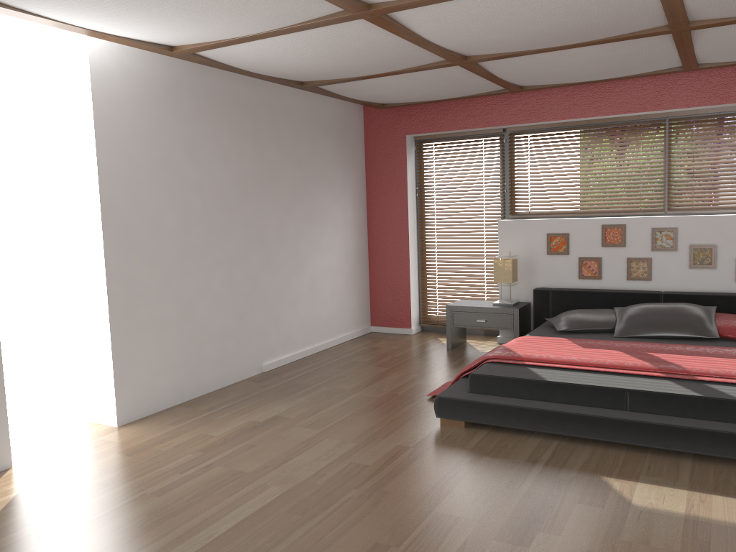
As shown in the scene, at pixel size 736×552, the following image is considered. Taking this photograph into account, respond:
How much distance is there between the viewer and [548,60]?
448 centimetres

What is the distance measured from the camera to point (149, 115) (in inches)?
170

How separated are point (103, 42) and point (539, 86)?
3.57m

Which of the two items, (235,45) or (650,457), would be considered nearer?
(650,457)

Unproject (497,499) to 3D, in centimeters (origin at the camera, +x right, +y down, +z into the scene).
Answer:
(60, 103, 293)

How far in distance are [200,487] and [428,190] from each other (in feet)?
14.4

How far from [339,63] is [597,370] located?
2.57 meters

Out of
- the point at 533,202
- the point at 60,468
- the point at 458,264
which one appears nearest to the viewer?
the point at 60,468

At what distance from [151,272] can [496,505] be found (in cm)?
275

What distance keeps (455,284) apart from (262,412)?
9.87 ft

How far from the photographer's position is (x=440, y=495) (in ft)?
9.82

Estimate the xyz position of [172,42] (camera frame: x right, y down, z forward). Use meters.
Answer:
(-1.16, -1.39, 3.78)

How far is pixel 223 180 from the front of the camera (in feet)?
16.3

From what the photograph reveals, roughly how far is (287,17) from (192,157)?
5.42 ft

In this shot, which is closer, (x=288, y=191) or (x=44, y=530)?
(x=44, y=530)

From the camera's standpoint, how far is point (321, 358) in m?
5.87

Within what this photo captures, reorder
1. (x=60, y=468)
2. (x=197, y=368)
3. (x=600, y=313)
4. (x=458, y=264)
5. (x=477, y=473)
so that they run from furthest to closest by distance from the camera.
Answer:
(x=458, y=264) > (x=600, y=313) > (x=197, y=368) > (x=60, y=468) > (x=477, y=473)

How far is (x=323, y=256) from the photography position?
622cm

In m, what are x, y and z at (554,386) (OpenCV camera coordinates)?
(1.09, 0.64, 3.72)

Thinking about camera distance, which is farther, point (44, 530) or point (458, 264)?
point (458, 264)

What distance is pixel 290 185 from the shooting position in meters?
5.71

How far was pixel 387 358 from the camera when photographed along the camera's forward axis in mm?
5785

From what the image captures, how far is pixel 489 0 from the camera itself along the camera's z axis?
316 centimetres
